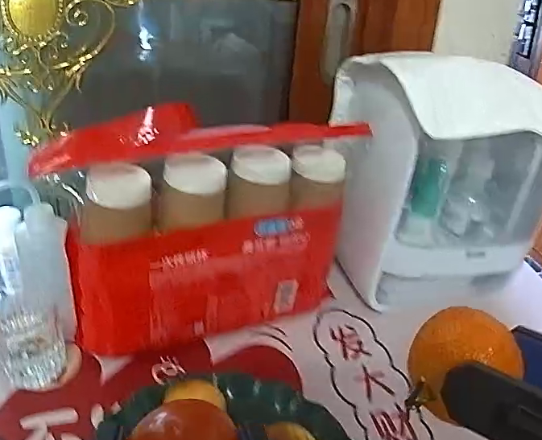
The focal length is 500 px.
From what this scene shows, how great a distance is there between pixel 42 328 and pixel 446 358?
0.39 metres

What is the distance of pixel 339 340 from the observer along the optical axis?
53.0 centimetres

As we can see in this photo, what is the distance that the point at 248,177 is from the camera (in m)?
0.44

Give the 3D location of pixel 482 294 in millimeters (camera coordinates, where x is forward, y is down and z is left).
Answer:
(629, 89, -291)

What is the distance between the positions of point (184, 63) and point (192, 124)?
0.518 ft

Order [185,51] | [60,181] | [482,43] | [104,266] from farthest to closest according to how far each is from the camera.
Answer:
[482,43]
[185,51]
[104,266]
[60,181]

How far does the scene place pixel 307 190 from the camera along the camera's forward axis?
0.47m

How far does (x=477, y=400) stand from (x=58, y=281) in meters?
0.40

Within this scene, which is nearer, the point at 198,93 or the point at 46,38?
the point at 46,38

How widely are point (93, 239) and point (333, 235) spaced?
0.796 ft

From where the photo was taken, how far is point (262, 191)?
441 mm

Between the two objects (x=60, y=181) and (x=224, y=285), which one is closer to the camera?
(x=60, y=181)

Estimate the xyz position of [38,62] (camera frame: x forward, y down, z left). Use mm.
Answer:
(465, -177, 234)

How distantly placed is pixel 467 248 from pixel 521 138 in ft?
0.46

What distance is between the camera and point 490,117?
1.497 ft

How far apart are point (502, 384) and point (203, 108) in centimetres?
51.0

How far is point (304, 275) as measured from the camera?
513 millimetres

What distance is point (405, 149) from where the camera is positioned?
461mm

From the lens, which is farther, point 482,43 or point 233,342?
point 482,43

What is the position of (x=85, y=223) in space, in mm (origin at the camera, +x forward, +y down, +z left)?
(376, 0, 147)

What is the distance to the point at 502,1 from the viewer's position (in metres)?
0.60

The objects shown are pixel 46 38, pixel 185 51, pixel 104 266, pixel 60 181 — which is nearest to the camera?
pixel 60 181

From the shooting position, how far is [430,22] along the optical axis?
572 millimetres
